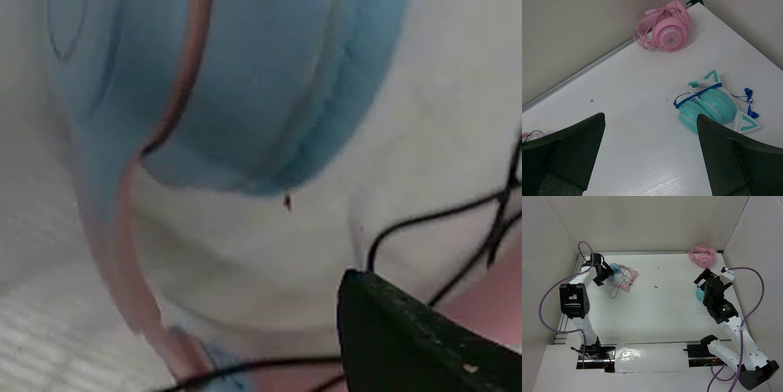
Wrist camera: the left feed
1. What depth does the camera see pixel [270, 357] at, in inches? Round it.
10 in
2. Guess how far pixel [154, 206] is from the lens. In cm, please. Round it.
22 cm
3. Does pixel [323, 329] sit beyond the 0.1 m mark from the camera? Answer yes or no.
Yes
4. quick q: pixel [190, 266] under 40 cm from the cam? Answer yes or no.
Yes
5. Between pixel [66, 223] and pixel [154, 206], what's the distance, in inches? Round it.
1 in
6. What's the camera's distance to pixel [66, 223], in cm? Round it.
21 cm
